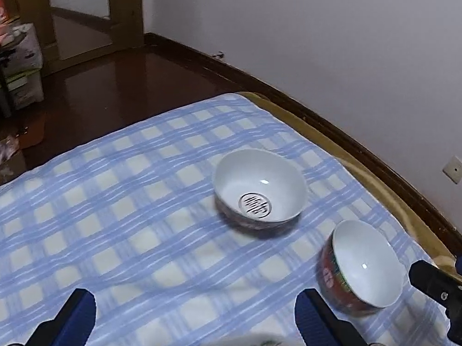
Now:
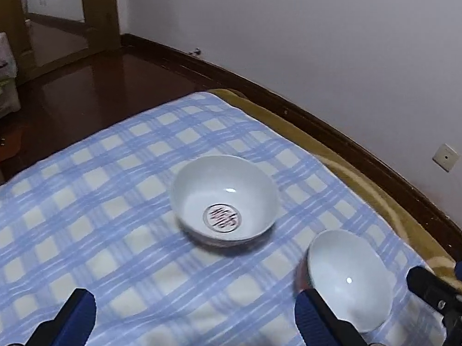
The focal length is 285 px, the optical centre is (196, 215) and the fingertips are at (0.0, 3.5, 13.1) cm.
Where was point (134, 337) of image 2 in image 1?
[175, 305]
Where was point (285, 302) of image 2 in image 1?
[309, 281]
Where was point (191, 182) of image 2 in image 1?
[230, 172]
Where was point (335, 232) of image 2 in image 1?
[355, 222]
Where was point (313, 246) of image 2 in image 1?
[336, 232]
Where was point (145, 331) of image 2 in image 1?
[186, 299]
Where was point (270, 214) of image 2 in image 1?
[298, 204]
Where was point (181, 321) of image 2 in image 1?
[219, 292]
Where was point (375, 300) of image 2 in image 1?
[387, 286]
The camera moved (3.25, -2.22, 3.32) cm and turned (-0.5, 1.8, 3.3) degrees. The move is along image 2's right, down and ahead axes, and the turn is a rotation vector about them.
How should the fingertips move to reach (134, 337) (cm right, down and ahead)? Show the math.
In image 1: (175, 305)
Lens distortion: too large to triangulate
Depth ≈ 23.3 cm
Right of the camera ≈ -5.5 cm
Down from the camera ≈ 10.9 cm
Offset = (right, down, depth) - fingertips = (-5.5, 10.9, 23.3) - (0.0, 3.5, 13.1) = (-5.5, 7.4, 10.2) cm
Would closing now pinch that exact spot? no
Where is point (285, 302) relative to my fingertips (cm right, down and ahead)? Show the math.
In image 1: (309, 281)
Lens distortion: noticeable, but triangulation still works here
With the camera's turn undone = (309, 281) rotated by (0.5, -1.8, -3.3) degrees = (302, 271)
Parallax in y = 271 - 302 = -31 px
Pixels from centre = 271 - 215 = 56 px
Depth = (focal length × move down - pixels from centre × move ahead) / parallax = (285 × (-2.22) - 56 × 3.32) / (-31) = (-632.7 - 185.92) / (-31) = -818.62 / (-31) = 26.4 cm
Right of the camera ≈ 8.8 cm
Down from the camera ≈ 8.6 cm
Offset = (right, down, depth) - fingertips = (8.8, 8.6, 26.4) - (0.0, 3.5, 13.1) = (8.8, 5.1, 13.3) cm
Would closing now pinch that exact spot? no
